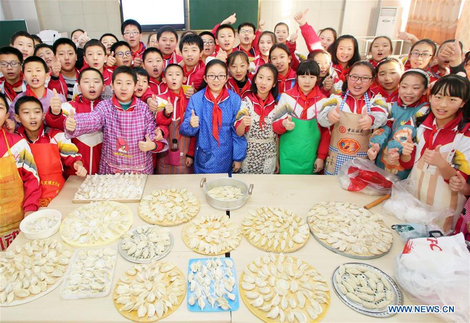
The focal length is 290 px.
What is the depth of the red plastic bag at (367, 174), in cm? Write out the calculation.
Opposite edges: (339, 169), (398, 180)
Actual span ≈ 37.7 cm
Span in pixels = √((398 - 339)² + (180 - 169)²) = 60 px
Depth = focal length · actual span / span in pixels = 290 · 37.7 / 60 = 182.2 cm
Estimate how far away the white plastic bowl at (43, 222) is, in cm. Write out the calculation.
Opposite edges: (20, 231), (61, 215)
Actual span ≈ 21.9 cm
Span in pixels = √((61 - 20)² + (231 - 215)²) = 44 px
Depth = focal length · actual span / span in pixels = 290 · 21.9 / 44 = 144.3 cm
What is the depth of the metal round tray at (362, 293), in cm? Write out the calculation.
Opposite edges: (334, 270), (402, 304)
Actual span ≈ 29.6 cm
Span in pixels = √((402 - 334)² + (304 - 270)²) = 76 px
Depth = focal length · actual span / span in pixels = 290 · 29.6 / 76 = 112.9 cm
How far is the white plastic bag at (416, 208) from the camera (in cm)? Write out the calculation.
Opposite edges: (391, 192), (451, 230)
Actual span ≈ 38.4 cm
Span in pixels = √((451 - 391)² + (230 - 192)²) = 71 px
Depth = focal length · actual span / span in pixels = 290 · 38.4 / 71 = 156.8 cm
